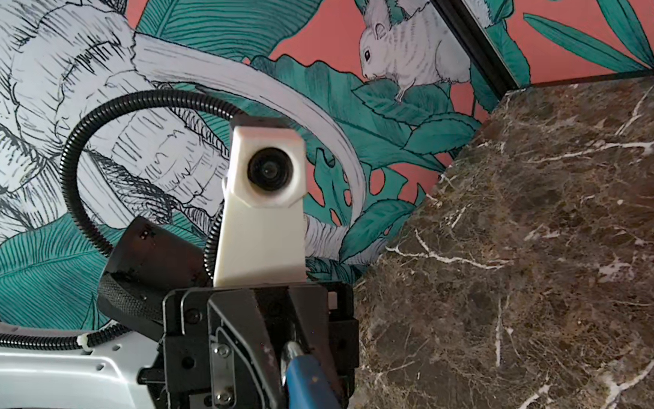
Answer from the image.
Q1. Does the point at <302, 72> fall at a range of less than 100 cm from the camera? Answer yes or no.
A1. Yes

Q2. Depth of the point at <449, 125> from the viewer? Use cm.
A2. About 81.5 cm

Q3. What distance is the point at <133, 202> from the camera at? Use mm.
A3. About 676 mm

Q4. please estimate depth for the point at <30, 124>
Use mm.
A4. About 627 mm

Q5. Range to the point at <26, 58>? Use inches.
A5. About 24.3 in

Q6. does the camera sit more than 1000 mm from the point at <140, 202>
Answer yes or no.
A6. No

